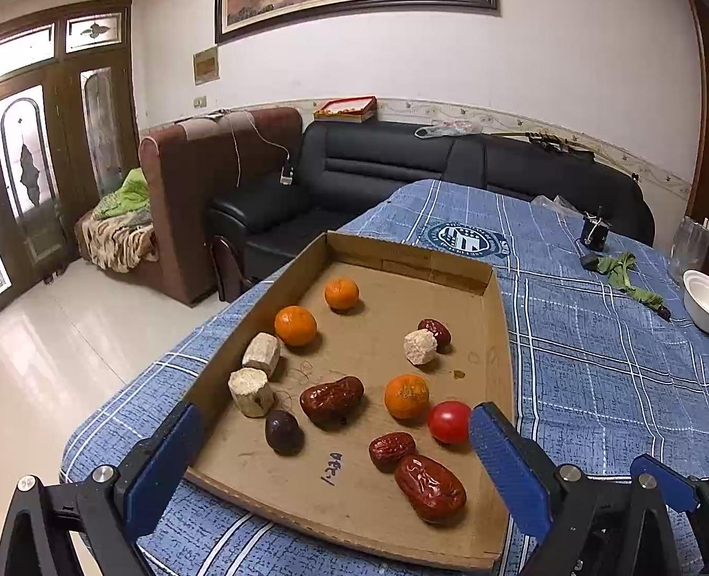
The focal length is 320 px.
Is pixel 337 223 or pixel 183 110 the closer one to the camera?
pixel 337 223

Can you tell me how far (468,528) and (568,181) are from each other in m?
1.437

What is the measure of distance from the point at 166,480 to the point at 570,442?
265 mm

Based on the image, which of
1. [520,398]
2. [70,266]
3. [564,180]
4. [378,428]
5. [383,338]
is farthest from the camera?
[70,266]

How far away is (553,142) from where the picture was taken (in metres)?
1.205

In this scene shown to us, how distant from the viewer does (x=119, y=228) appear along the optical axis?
5.121ft

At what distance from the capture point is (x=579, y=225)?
609mm

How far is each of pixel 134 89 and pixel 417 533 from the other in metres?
3.767

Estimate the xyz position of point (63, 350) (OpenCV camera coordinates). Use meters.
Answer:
(-1.656, 0.324, 1.229)

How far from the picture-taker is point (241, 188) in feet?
4.785

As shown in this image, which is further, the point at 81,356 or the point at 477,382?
the point at 81,356

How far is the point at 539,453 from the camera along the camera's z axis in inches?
2.76

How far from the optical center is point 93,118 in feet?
6.332

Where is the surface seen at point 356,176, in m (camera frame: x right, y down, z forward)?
(0.012, -0.552, 1.514)

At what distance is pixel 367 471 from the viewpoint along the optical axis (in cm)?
17.6

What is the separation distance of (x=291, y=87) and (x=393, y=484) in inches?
83.58

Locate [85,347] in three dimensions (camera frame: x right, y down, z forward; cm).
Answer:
(-146.4, 29.9, 126.6)

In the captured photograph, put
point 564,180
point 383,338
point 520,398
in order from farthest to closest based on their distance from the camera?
point 564,180
point 383,338
point 520,398

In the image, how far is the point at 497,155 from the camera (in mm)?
1230

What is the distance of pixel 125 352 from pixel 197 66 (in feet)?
7.200

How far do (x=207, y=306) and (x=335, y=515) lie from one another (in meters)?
1.613

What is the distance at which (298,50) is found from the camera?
1.557m

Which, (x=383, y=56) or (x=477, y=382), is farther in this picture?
(x=383, y=56)
